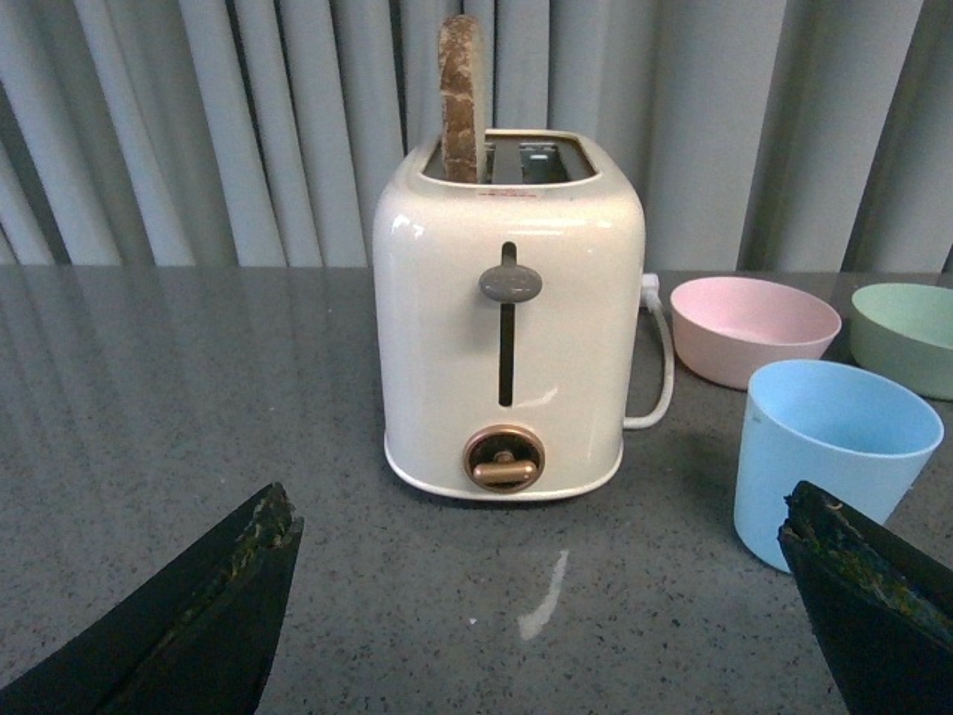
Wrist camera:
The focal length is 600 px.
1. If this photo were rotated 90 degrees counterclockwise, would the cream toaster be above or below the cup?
below
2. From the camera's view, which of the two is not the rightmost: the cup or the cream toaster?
the cream toaster
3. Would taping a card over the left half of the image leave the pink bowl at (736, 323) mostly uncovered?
yes
